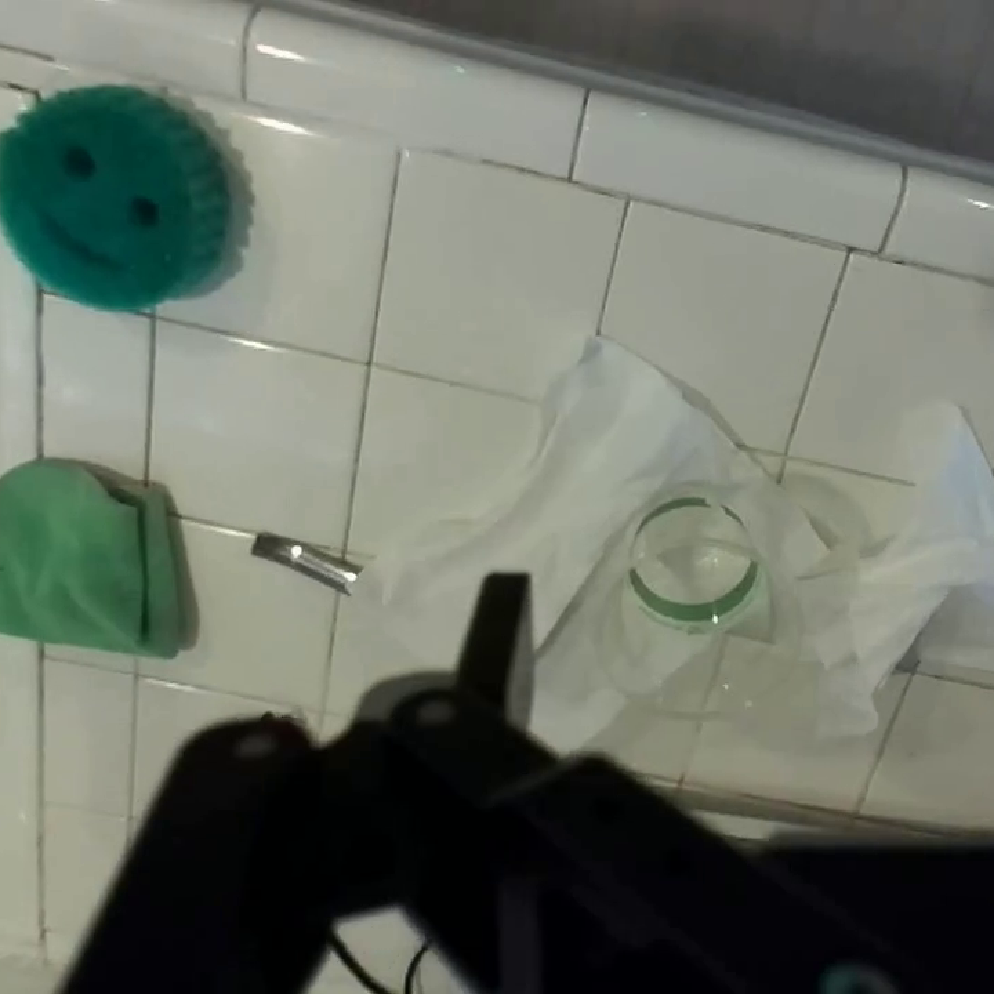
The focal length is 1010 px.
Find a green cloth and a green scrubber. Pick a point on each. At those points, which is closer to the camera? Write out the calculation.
Green cloth: at (71, 581), depth ~ 55.2 cm
Green scrubber: at (108, 181), depth ~ 45.5 cm
Comparison: 45.5 < 55.2
Answer: green scrubber
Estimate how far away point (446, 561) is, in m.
0.559
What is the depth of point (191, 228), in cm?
46.6
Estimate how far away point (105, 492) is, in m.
0.540
